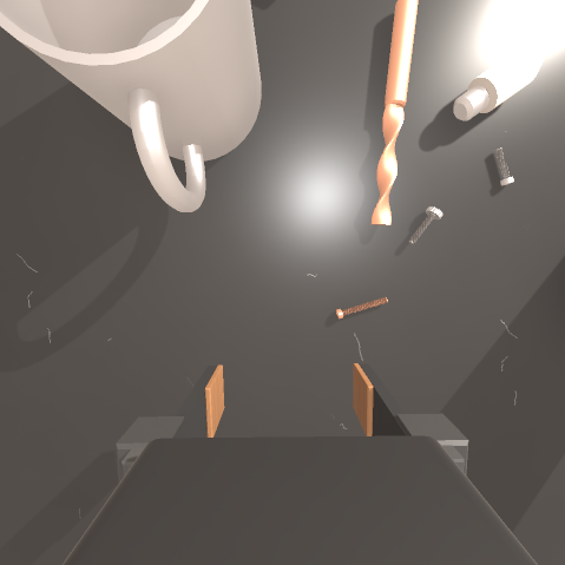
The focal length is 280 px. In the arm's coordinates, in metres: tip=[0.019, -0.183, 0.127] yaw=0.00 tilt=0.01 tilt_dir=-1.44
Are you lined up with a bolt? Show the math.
Bolt: at (361, 307)
Spot straight below the gripper: (286, 345)
Offset right in the image ≈ 0.048 m
Offset up in the image ≈ 0.026 m
Image right, in the arm's axes = (cos(yaw), sin(yaw)) = (cos(0.00), sin(0.00)) = (1.000, 0.000)
Image up, in the arm's axes = (-sin(yaw), cos(yaw)) = (0.000, 1.000)
Move = offset right × image right + offset up × image up = 0.048 × (1.000, 0.000) + 0.026 × (0.000, 1.000) = (0.048, 0.026) m
Goal = tip + move = (0.019, -0.183) + (0.048, 0.026) = (0.067, -0.157) m
Distance to move = √(0.048² + 0.026²) = 0.055 m
Lined up (within 0.02 m)? 0.055 ≥ 0.02, so no
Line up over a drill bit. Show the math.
Drill bit: at (395, 103)
Spot straight below the gripper: (286, 345)
Offset right in the image ≈ 0.064 m
Offset up in the image ≈ 0.144 m
Image right, in the arm's axes = (cos(yaw), sin(yaw)) = (cos(0.00), sin(0.00)) = (1.000, 0.000)
Image up, in the arm's axes = (-sin(yaw), cos(yaw)) = (0.000, 1.000)
Move = offset right × image right + offset up × image up = 0.064 × (1.000, 0.000) + 0.144 × (0.000, 1.000) = (0.064, 0.144) m
Goal = tip + move = (0.019, -0.183) + (0.064, 0.144) = (0.083, -0.039) m
Distance to move = √(0.064² + 0.144²) = 0.158 m
Lined up already (within 0.02 m)? 0.158 ≥ 0.02, so no
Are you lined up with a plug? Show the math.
Plug: at (499, 83)
Spot straight below the gripper: (286, 345)
Offset right in the image ≈ 0.114 m
Offset up in the image ≈ 0.149 m
Image right, in the arm's axes = (cos(yaw), sin(yaw)) = (cos(0.00), sin(0.00)) = (1.000, 0.000)
Image up, in the arm's axes = (-sin(yaw), cos(yaw)) = (0.000, 1.000)
Move = offset right × image right + offset up × image up = 0.114 × (1.000, 0.000) + 0.149 × (0.000, 1.000) = (0.114, 0.149) m
Goal = tip + move = (0.019, -0.183) + (0.114, 0.149) = (0.133, -0.034) m
Distance to move = √(0.114² + 0.149²) = 0.188 m
Lined up (within 0.02 m)? 0.188 ≥ 0.02, so no
